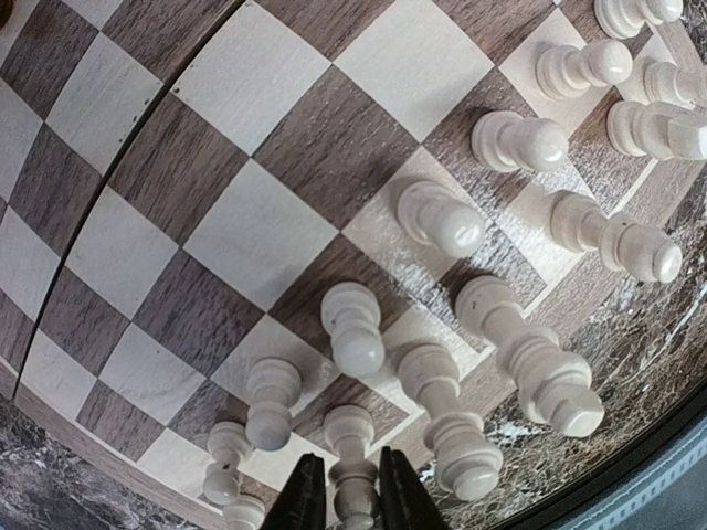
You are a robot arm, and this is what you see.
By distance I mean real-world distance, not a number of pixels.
The straight-line distance between point <29, 248> and point <333, 404> is 11 cm.
The distance between the lens and point <228, 277> is 10 cm.
The distance between the lens and point <29, 248> is 9 cm.
The range from the camera to point <333, 404> is 12 cm.
